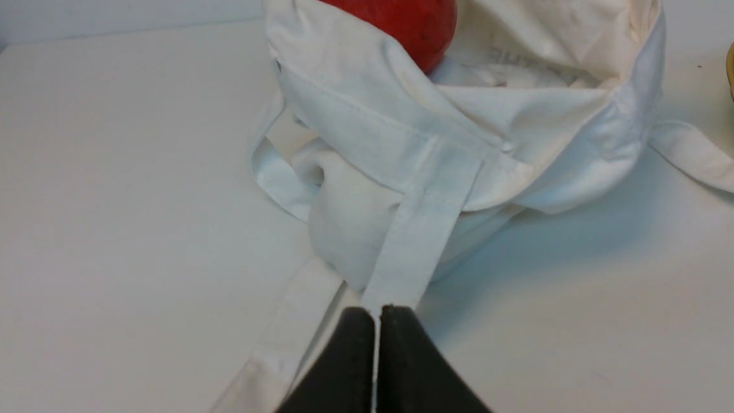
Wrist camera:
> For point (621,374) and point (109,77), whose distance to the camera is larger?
point (109,77)
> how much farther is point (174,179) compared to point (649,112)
11.8cm
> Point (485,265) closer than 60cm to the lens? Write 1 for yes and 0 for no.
1
